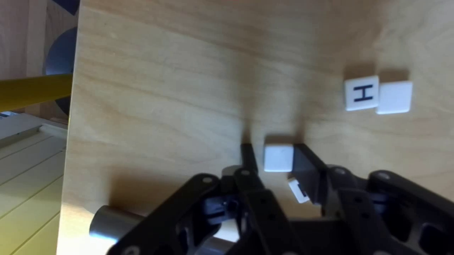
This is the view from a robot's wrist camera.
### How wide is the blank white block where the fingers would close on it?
18 millimeters

